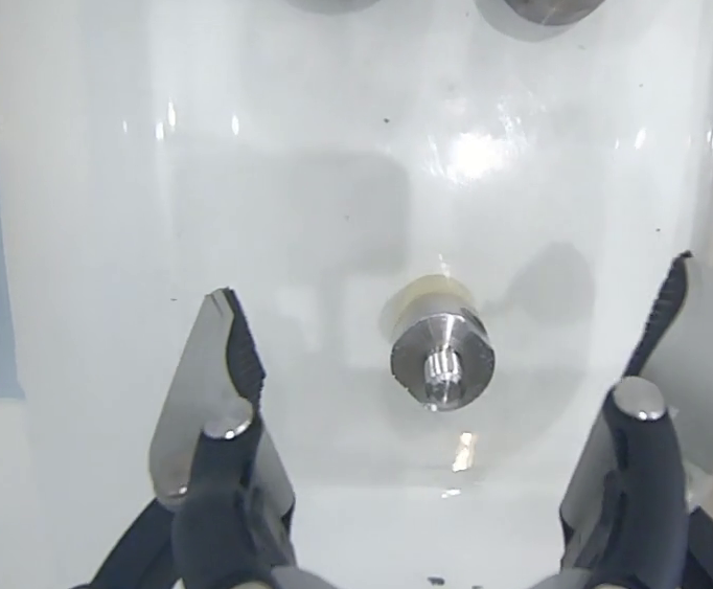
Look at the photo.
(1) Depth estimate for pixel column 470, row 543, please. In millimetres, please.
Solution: Estimated at 184 mm.
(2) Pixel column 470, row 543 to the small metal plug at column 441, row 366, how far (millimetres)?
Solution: Just about 105 mm.
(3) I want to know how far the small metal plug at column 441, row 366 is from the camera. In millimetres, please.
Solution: Approximately 115 mm.
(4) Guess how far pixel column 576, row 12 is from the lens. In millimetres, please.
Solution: I'd estimate 125 mm.
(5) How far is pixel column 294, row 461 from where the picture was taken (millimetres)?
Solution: Approximately 183 mm.
